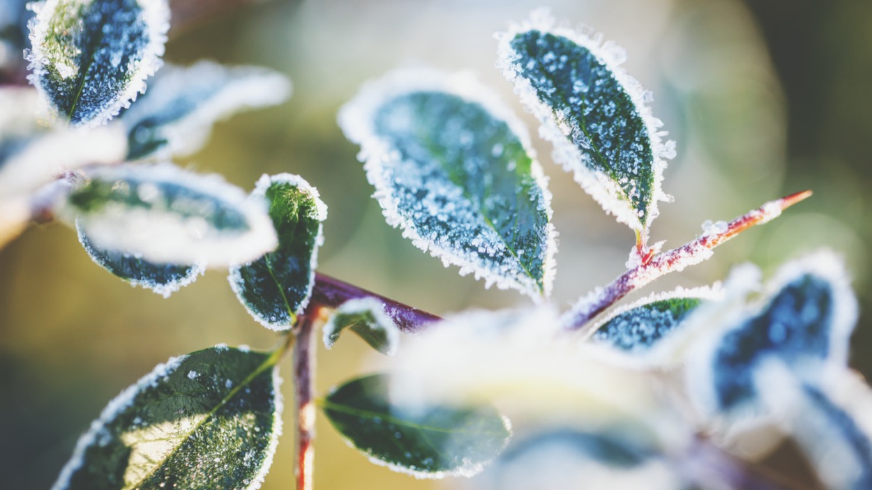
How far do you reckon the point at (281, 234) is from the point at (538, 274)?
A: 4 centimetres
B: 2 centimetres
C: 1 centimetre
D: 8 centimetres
B
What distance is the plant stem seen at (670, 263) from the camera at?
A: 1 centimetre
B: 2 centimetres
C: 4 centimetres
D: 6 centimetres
D
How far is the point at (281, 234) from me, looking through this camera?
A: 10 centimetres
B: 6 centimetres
B
